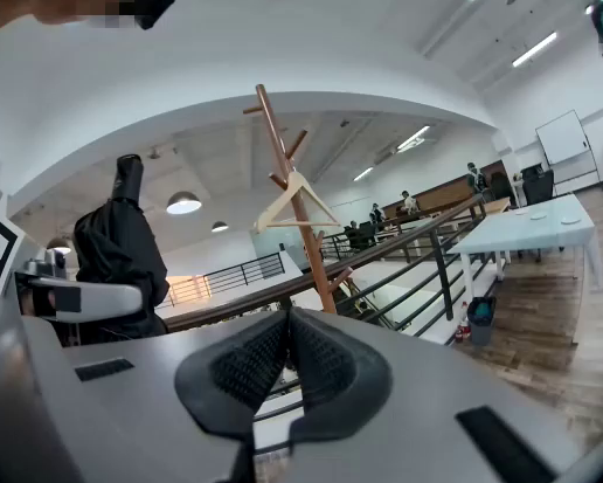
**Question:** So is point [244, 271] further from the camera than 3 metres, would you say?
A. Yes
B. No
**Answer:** A

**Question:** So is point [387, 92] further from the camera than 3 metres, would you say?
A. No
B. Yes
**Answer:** A

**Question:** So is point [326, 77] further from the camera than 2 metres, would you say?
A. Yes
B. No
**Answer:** B

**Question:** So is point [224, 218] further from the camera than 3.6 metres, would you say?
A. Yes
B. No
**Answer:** A

